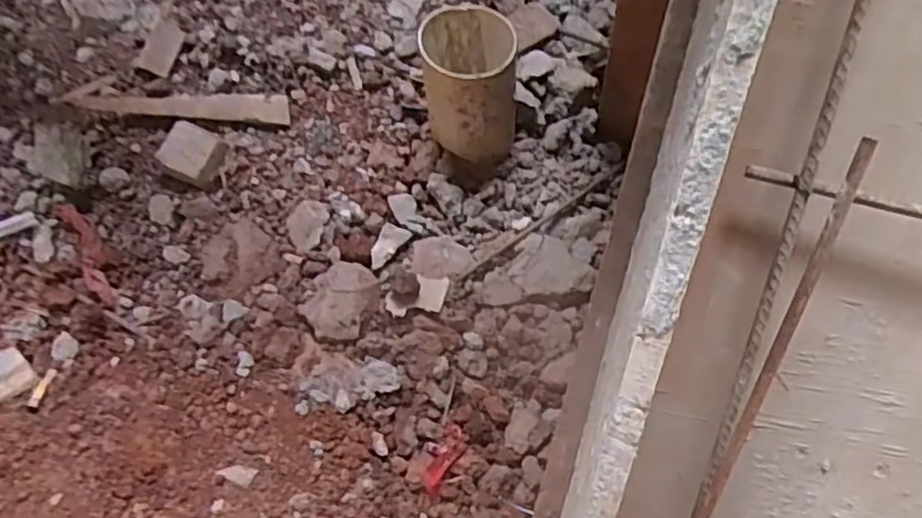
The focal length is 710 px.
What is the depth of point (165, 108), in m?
0.744
